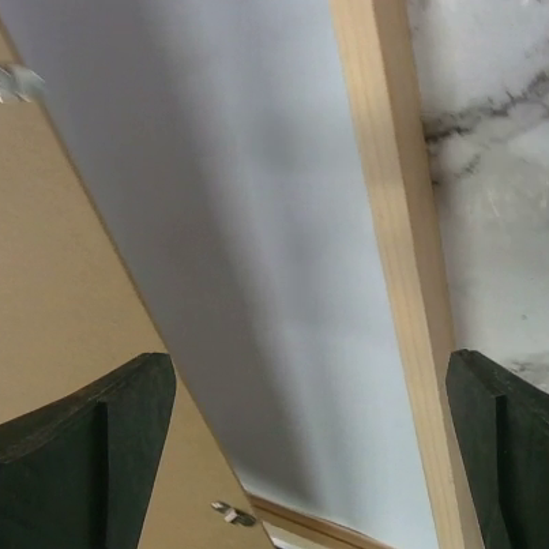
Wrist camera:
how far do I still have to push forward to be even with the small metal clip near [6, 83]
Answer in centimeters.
5.7 centimeters from the fingertips.
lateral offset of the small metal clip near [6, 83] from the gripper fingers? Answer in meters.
For the small metal clip near [6, 83]: 0.083 meters left.
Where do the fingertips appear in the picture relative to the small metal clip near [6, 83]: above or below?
The fingertips appear below the small metal clip near [6, 83] in the picture.
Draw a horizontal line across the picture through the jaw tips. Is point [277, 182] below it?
No.
